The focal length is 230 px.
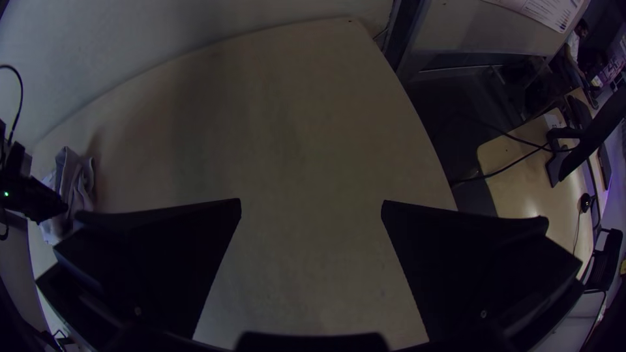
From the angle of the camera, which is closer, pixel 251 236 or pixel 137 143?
pixel 251 236

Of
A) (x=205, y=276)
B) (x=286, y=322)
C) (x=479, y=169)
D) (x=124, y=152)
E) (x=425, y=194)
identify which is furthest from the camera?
(x=479, y=169)

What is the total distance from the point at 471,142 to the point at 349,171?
56.99 inches

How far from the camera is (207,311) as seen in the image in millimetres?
220

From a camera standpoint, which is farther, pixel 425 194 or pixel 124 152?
pixel 124 152

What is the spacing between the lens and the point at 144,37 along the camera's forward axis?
0.331 metres

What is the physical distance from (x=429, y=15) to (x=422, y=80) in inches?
44.88

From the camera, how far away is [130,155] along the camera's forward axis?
12.04 inches

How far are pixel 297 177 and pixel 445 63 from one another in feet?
5.294

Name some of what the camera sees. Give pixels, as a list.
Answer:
- dark monitor (596, 134)
- rumpled shirt (77, 179)

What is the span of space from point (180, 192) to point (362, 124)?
289 millimetres

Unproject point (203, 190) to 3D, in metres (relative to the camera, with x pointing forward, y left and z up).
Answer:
(0.287, 0.152, -0.059)

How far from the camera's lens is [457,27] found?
51.0 cm

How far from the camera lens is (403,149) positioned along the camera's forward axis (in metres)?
0.311

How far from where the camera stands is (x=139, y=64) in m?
0.381

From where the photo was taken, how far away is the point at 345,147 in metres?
0.312

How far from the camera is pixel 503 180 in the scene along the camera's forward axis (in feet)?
1.287

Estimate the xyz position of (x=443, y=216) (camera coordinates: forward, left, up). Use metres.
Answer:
(0.063, -0.044, -0.023)
